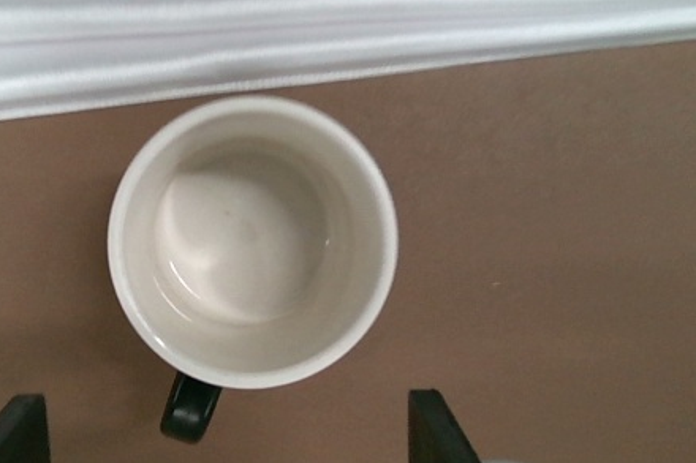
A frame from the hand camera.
**Question:** how much do we shift the wrist sideways to center the fingers on the mug at [252, 242]
**Answer:** Right: 0.003 m

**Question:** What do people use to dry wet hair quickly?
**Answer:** A hair dryer

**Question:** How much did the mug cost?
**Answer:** The photo doesn't show what the mug cost, so I can't tell.

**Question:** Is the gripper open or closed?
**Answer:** It's open.

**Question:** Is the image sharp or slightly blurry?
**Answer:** Blurry

